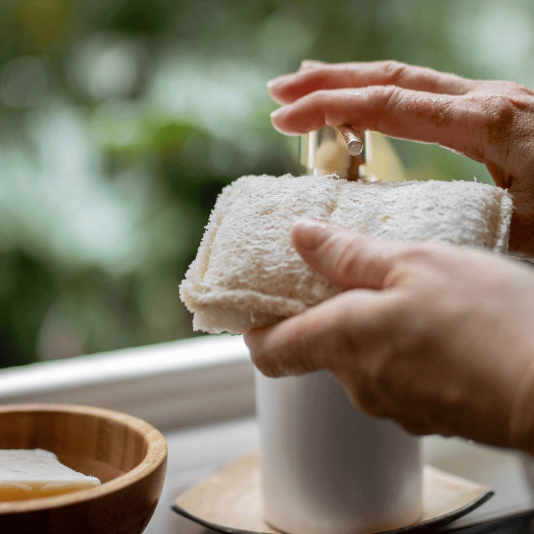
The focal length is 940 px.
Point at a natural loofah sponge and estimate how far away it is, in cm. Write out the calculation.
Pixel: (277, 272)
Opposite edges: (184, 277), (505, 190)
Apparent span = sqrt((505 - 184)^2 + (277 - 190)^2) = 333 px
Physical span ≈ 12.0 cm
Distance from the camera = focal length * physical span / apparent span = 940 * 12.0 / 333 = 33.9 cm
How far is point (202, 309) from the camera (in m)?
0.336
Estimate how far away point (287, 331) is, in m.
0.324
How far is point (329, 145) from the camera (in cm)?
43.0
